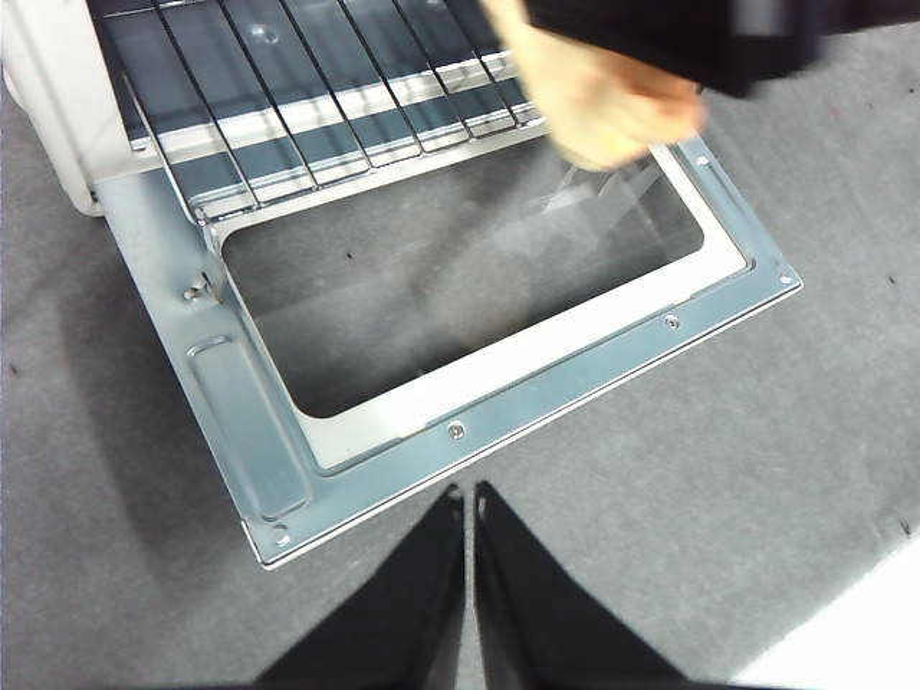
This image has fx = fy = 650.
Input: Where do I need to move, side to side and up and down, to be pointing at the bread located at (604, 101)?
Output: right by 4.1 centimetres, up by 7.2 centimetres
Input: how far in front of the tool tip is the bread located at (604, 101), along the approach
Output: around 10.0 centimetres
